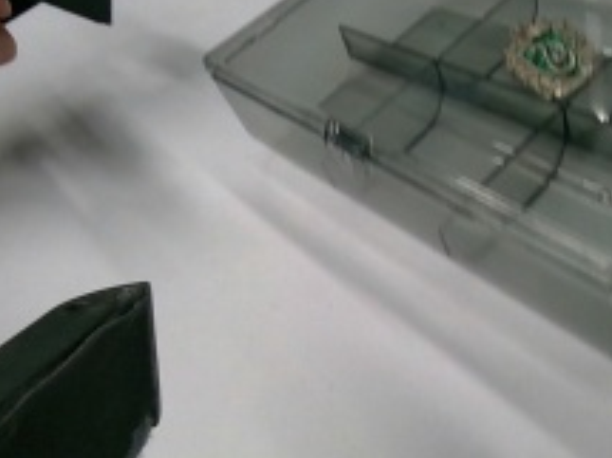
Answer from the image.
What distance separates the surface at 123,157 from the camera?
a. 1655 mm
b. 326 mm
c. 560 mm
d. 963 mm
b
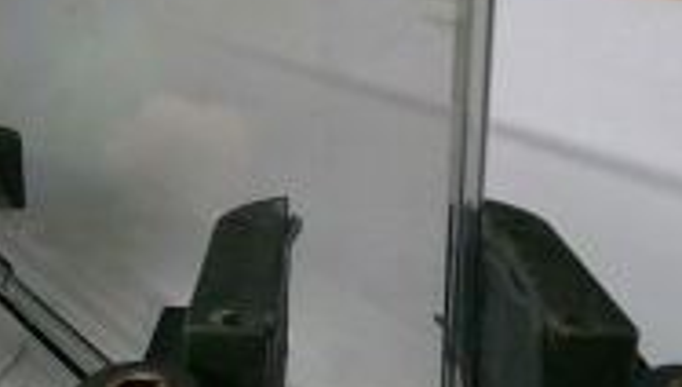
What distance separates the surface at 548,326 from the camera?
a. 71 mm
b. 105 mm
a
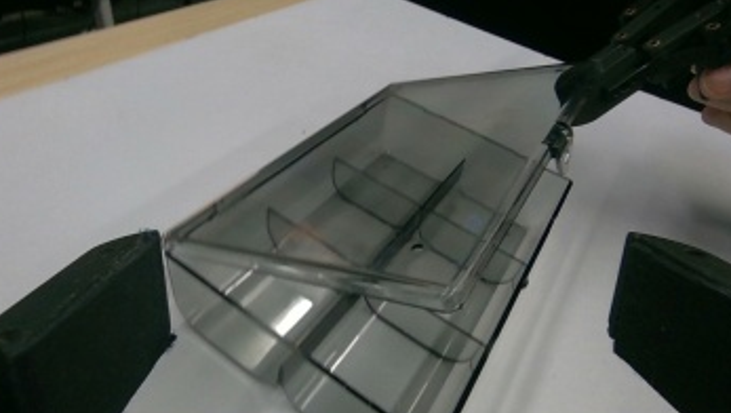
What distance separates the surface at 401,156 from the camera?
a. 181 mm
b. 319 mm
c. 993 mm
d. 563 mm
b
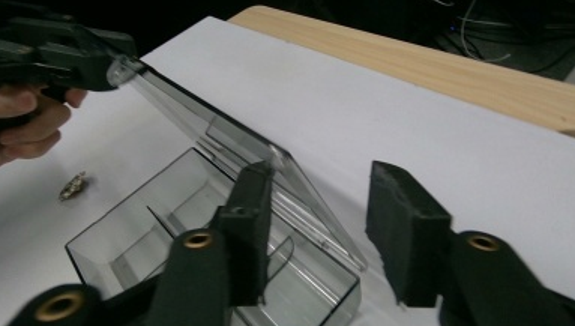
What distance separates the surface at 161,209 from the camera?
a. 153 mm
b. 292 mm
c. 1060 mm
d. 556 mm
b
